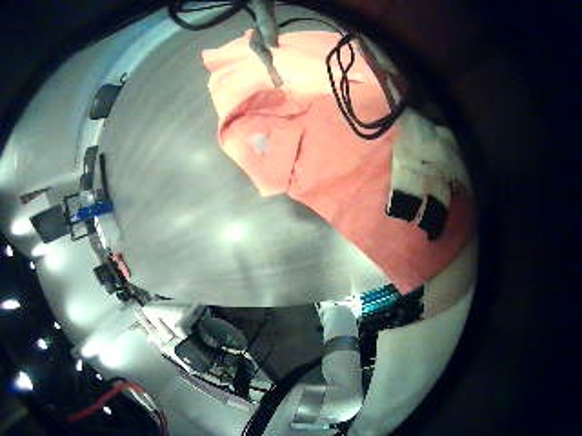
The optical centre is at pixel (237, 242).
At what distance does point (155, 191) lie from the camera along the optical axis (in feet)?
1.227

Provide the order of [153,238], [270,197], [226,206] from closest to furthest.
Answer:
[270,197] → [226,206] → [153,238]

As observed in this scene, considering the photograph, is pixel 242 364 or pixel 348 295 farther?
pixel 242 364

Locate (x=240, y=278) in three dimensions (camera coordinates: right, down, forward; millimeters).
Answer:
(10, 94, 336)

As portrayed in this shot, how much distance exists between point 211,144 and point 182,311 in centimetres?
171.5

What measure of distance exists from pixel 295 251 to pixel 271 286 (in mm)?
104

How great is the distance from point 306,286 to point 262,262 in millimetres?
108

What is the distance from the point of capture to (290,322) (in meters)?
1.308

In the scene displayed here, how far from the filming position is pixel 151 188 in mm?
377

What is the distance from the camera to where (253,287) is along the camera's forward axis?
328mm

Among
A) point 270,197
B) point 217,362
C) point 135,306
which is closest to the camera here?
point 270,197

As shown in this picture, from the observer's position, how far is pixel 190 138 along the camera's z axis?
10.26 inches

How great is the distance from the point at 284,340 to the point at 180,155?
6.657ft

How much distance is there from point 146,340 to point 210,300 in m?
4.182

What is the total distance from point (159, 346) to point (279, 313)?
222.5 centimetres

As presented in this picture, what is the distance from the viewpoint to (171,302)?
1.883 m

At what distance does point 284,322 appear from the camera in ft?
4.404

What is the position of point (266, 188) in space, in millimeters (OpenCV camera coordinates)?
(49, -90, 214)

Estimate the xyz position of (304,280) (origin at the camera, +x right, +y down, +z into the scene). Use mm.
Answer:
(142, 82, 261)

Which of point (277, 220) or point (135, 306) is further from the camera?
point (135, 306)

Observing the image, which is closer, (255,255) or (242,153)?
(242,153)

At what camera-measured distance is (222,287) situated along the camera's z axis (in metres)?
0.380

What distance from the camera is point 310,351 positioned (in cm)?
134.2
